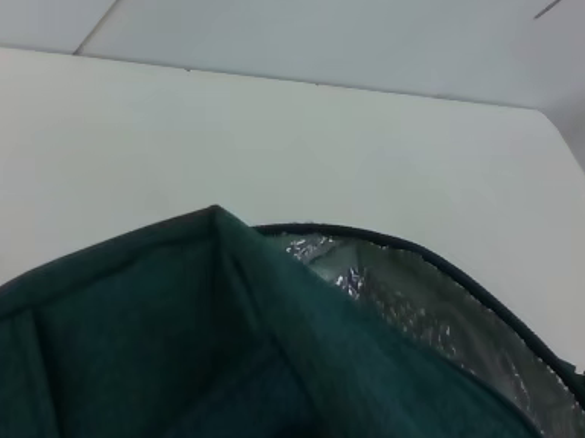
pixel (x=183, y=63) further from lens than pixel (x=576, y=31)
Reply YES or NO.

NO

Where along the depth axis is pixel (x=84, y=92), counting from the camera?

50.5 cm

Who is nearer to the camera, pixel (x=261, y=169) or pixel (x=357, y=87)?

pixel (x=261, y=169)

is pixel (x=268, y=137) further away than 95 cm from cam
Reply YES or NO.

NO

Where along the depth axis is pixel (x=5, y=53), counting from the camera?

47.6 cm

